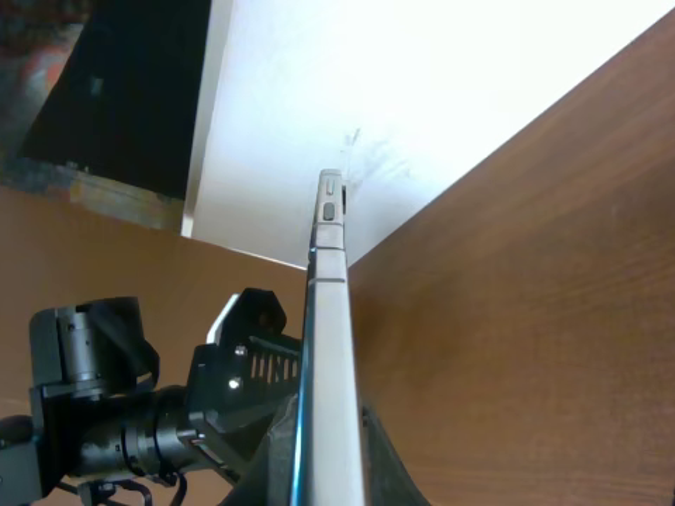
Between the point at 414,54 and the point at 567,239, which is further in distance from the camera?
the point at 414,54

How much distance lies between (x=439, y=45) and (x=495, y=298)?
278 millimetres

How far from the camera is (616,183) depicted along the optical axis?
0.397m

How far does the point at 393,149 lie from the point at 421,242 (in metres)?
0.169

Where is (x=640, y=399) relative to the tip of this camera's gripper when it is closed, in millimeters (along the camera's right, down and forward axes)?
(215, 69, 226)

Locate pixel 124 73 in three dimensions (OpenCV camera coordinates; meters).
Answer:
(-0.342, -0.288, 0.727)

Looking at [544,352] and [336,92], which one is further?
[336,92]

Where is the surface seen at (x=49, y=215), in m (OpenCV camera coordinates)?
(-0.602, -0.078, 0.948)

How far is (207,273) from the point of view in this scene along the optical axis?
1013 millimetres

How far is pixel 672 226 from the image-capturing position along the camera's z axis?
0.336m

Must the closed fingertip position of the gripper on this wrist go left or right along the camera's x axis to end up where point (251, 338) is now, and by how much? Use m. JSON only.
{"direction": "left", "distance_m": 0.052}

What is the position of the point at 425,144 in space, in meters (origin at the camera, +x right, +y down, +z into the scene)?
(0.118, -0.146, 0.611)

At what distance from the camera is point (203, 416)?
24.2cm

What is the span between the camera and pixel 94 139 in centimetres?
88.1

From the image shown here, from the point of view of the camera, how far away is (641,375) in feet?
1.066

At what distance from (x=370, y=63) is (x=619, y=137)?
0.261 metres

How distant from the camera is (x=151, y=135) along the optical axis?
845 millimetres

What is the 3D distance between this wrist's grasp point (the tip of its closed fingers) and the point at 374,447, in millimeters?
26

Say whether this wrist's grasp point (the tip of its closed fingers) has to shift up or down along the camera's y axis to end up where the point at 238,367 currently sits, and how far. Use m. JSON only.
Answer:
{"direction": "down", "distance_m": 0.031}

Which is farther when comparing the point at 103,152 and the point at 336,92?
the point at 103,152

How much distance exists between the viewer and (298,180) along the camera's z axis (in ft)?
2.456

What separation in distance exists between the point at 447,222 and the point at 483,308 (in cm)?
17.4

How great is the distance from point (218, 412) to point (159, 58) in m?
0.620

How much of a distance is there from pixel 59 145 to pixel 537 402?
96.7 cm

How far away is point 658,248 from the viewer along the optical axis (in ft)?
1.119

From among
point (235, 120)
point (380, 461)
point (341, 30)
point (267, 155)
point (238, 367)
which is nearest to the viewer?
point (380, 461)

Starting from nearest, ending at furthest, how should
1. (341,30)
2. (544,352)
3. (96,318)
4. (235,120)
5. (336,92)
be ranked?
(96,318), (544,352), (341,30), (336,92), (235,120)
